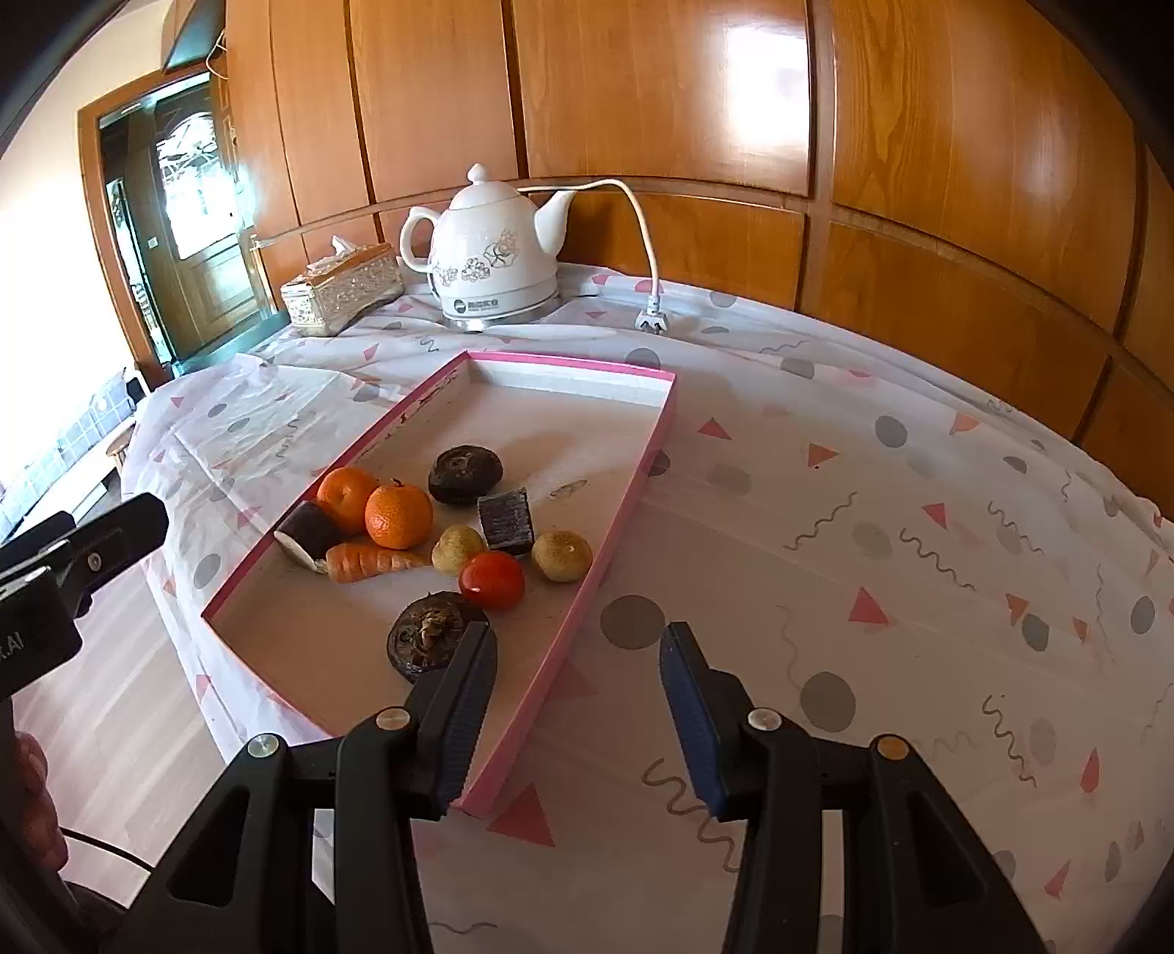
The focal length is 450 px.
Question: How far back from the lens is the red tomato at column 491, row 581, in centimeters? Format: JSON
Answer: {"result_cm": 20}

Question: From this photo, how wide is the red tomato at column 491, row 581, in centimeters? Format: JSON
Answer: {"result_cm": 3}

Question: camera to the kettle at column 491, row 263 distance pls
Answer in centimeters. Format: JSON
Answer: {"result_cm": 43}

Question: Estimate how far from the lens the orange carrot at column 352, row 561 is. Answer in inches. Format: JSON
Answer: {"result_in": 9}

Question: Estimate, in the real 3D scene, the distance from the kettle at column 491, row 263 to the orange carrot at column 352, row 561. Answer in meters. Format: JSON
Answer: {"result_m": 0.36}

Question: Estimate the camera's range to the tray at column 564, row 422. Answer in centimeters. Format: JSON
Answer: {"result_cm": 32}

